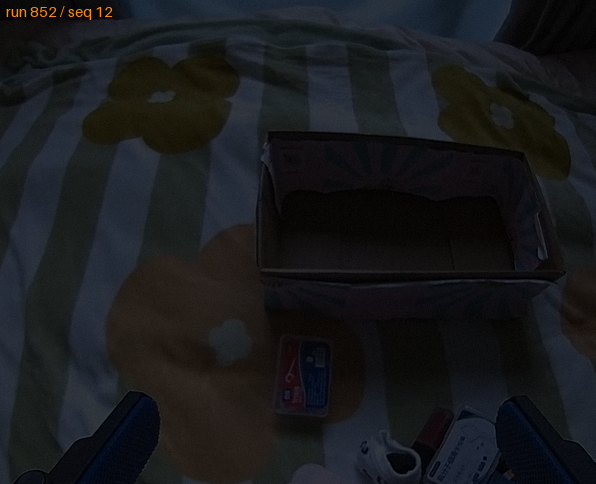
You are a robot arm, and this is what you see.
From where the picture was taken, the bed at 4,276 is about 16.2 inches away.
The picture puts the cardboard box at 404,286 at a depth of 14.0 inches.
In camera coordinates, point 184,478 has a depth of 12.1 inches.
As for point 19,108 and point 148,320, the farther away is point 19,108.
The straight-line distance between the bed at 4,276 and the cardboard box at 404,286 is 18.8 inches.
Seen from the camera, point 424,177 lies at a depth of 18.7 inches.
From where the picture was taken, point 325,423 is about 14.3 inches away.
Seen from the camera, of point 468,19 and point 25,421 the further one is point 468,19.
